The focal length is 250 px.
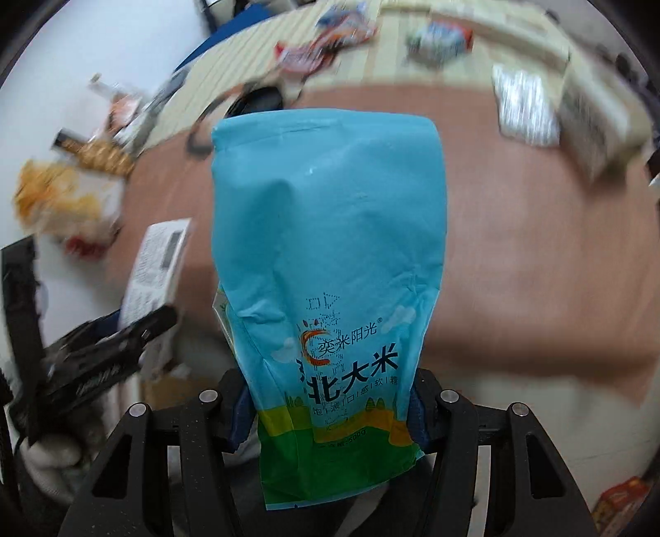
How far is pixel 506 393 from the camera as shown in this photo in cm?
14.6

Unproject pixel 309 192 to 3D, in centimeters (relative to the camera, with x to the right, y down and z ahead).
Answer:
(-0.4, -2.2, 6.2)

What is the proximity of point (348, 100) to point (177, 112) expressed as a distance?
1.376 ft

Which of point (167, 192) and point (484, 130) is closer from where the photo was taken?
point (484, 130)

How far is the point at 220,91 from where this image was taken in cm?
33.3

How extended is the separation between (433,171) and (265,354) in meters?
0.08

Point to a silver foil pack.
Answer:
[526,106]

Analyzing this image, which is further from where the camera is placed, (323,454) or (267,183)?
(323,454)

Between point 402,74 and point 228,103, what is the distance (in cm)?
26.7

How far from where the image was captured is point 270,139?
6.2 cm

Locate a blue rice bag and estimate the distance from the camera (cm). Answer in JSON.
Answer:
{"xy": [330, 256], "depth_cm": 6.8}

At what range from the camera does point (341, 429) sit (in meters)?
0.09

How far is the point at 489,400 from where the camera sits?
0.500 ft

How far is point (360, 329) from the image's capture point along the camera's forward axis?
7.7cm

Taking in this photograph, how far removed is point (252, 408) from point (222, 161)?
8.5 cm

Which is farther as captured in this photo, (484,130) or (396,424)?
(484,130)

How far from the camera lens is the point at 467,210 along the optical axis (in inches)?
6.46

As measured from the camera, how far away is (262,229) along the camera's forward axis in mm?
66

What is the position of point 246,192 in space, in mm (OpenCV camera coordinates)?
(-22, -23, 62)
